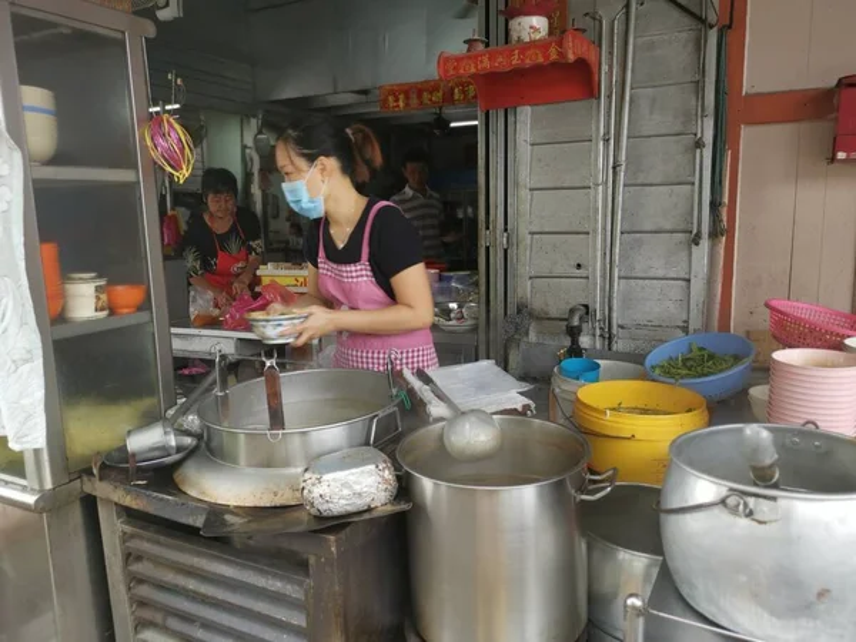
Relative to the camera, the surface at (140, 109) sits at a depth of 7.7 feet.
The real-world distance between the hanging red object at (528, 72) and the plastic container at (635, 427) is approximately 7.2 feet.
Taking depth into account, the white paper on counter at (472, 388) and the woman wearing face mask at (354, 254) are 1.9 feet apart.
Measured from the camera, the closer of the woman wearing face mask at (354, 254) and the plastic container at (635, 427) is the plastic container.
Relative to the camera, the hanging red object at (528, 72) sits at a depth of 12.6 feet.
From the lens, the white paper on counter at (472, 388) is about 7.5 feet away.
